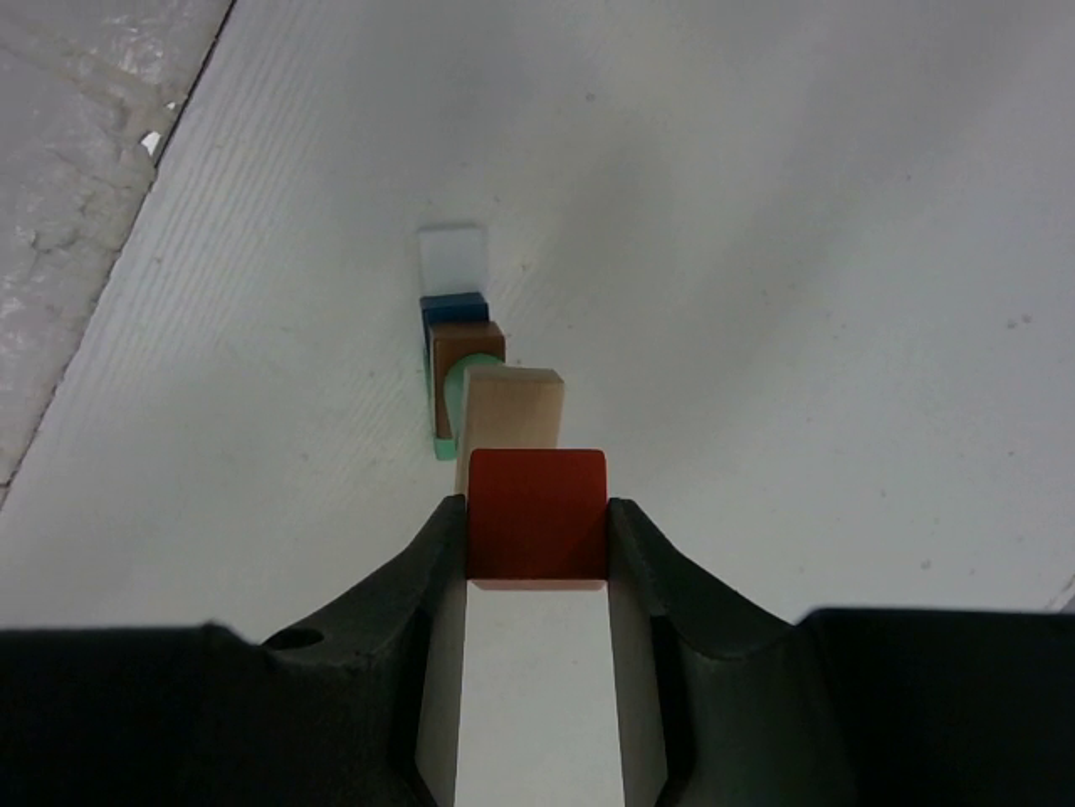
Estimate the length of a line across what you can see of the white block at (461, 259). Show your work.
True span ≈ 3.1 cm
Endpoints: (422, 262), (485, 258)
Span in the image = √((485 - 422)² + (262 - 258)²) = 63 px
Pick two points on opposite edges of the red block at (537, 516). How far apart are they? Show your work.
True span ≈ 2.7 cm
Endpoints: (537, 449), (537, 579)
Span in the image = 579 - 449 = 130 px
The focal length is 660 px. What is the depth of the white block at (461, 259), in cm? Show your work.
Distance from the camera = focal length × true span / span in the image = 660 × 3.1 / 63 = 32.5 cm
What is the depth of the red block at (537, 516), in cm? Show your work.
Distance from the camera = focal length × true span / span in the image = 660 × 2.7 / 130 = 13.7 cm
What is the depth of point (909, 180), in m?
0.370
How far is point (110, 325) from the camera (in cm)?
30.4
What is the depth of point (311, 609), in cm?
38.0
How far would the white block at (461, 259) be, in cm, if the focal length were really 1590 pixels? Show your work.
Distance from the camera = focal length × true span / span in the image = 1590 × 3.1 / 63 = 78.2 cm
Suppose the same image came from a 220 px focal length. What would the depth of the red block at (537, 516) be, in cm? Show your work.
Distance from the camera = focal length × true span / span in the image = 220 × 2.7 / 130 = 4.6 cm
